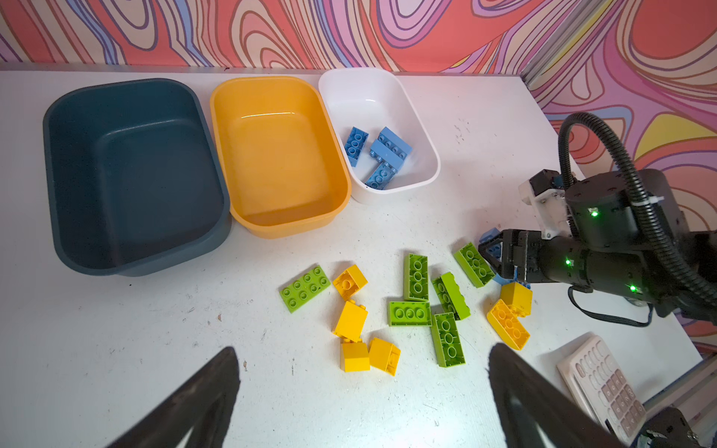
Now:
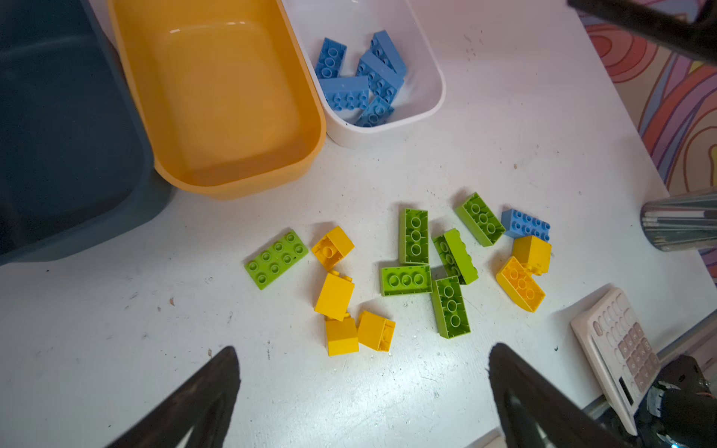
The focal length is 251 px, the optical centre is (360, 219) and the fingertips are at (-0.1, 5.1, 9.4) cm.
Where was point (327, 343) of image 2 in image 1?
[343, 361]
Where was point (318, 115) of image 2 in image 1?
[346, 179]
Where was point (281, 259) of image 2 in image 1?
[309, 288]
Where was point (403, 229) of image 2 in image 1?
[407, 270]
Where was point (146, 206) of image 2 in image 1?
[216, 238]
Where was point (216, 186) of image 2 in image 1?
[269, 226]
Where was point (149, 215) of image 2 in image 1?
[212, 247]
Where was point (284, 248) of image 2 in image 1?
[312, 279]
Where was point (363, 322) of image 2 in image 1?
[374, 346]
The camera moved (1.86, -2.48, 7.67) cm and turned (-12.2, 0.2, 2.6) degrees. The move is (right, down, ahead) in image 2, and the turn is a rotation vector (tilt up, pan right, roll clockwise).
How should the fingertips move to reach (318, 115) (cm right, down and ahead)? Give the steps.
In image 1: (346, 179)
Lens distortion: small
With the camera's turn undone = (346, 179) rotated by (12.2, -0.2, -2.6) degrees = (341, 122)
Parallax in x = 341 - 318 = 23 px
Pixels from centre = 341 - 360 = -19 px
Depth = (focal length * move right - pixels from centre * move ahead) / parallax = (251 * 1.86 - (-19) * 7.67) / 23 = (466.86 - (-145.73)) / 23 = 612.59 / 23 = 26.6 cm
Right of the camera ~ -4.4 cm
Down from the camera ~ -10.4 cm
Offset = (right, down, depth) - fingertips = (-4.4, -10.4, 26.6) - (-0.1, 5.1, 9.4) = (-4.3, -15.5, 17.2) cm
Would the fingertips close on that exact spot? no
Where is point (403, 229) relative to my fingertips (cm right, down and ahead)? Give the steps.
In image 1: (407, 270)
Lens distortion: small, but non-square pixels can throw off triangulation
Depth by eye ~ 31.3 cm
Right of the camera ~ 5.3 cm
Down from the camera ~ 1.1 cm
Offset = (right, down, depth) - fingertips = (5.3, 1.1, 31.3) - (-0.1, 5.1, 9.4) = (5.4, -4.0, 21.9) cm
Would the fingertips close on that exact spot? no
